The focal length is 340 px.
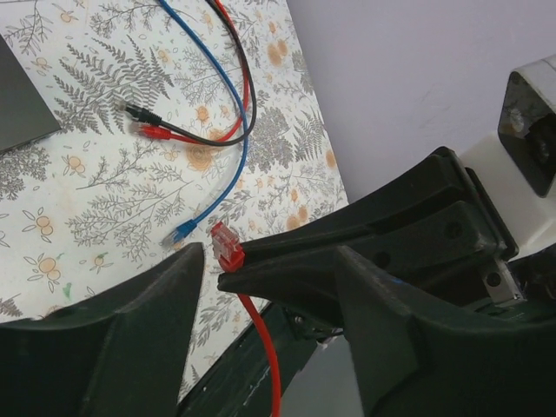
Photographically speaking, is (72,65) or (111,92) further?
(111,92)

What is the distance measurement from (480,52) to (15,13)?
2.150 ft

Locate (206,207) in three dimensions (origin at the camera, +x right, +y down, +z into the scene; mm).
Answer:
(-82, -6, 432)

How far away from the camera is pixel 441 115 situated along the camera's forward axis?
645 millimetres

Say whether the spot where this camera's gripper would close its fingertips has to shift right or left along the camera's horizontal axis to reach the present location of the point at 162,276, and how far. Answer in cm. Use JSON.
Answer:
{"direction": "left", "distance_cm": 3.1}

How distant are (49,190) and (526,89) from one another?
33.2cm

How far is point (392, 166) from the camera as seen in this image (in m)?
0.734

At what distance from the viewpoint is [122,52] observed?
14.26 inches

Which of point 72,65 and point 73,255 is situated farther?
point 72,65

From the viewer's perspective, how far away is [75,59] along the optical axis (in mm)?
322

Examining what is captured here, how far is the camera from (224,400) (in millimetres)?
415

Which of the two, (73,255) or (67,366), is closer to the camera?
(67,366)

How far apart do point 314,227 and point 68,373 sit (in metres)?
0.132

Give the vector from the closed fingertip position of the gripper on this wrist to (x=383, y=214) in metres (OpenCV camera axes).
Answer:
(0.055, -0.017, 0.014)

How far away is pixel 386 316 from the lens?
84mm

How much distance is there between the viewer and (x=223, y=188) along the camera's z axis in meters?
0.459

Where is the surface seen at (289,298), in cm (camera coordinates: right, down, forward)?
(1.0, 4.7, 18.3)

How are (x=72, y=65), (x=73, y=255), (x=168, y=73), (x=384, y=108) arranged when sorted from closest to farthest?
(x=73, y=255)
(x=72, y=65)
(x=168, y=73)
(x=384, y=108)

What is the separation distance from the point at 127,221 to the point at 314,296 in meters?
0.236

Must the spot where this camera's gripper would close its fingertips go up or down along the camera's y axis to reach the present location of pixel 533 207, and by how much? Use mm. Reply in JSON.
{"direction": "up", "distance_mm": 20}

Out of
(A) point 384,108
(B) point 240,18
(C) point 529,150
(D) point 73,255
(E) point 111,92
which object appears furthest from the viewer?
(A) point 384,108

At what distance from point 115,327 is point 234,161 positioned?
424 millimetres

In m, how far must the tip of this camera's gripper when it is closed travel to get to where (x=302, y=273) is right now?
0.027

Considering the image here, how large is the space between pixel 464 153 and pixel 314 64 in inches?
24.43

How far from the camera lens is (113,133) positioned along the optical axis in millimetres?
343

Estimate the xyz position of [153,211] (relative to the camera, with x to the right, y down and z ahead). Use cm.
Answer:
(-12.8, 0.0, 36.9)

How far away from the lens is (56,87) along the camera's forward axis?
305 mm
